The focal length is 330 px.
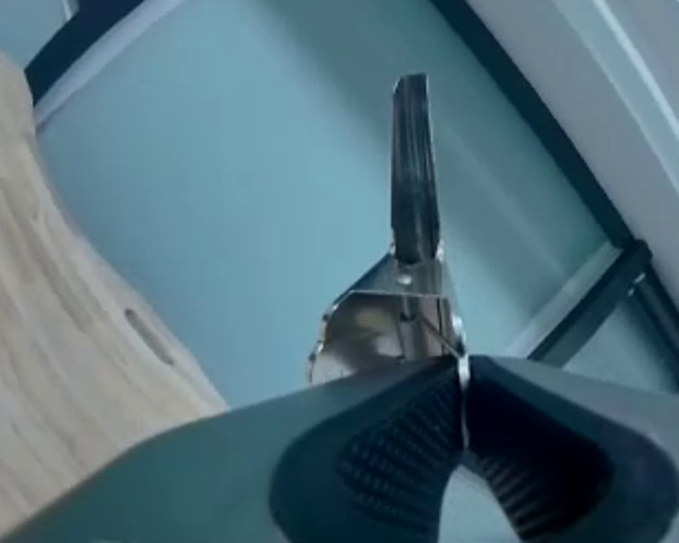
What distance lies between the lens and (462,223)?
914 millimetres

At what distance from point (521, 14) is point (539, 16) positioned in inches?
2.43

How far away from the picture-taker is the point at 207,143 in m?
0.936

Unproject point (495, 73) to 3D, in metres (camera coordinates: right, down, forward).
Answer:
(0.441, -0.592, 0.798)

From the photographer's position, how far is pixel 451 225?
917 mm

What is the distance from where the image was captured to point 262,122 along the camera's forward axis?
91.1cm

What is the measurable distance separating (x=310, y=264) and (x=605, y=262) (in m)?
0.967

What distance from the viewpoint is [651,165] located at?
0.573 metres

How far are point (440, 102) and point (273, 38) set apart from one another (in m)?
0.540

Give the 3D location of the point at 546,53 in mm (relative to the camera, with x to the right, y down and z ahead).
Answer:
(518, -572, 630)

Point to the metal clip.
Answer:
(409, 179)

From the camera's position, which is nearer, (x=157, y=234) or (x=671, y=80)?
(x=671, y=80)

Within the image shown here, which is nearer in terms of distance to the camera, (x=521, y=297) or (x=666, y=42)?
(x=666, y=42)

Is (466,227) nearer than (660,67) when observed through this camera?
No

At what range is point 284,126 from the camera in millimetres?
908

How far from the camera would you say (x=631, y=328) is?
3.040ft

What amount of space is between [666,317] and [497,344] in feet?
2.260

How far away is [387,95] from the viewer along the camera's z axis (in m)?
0.864
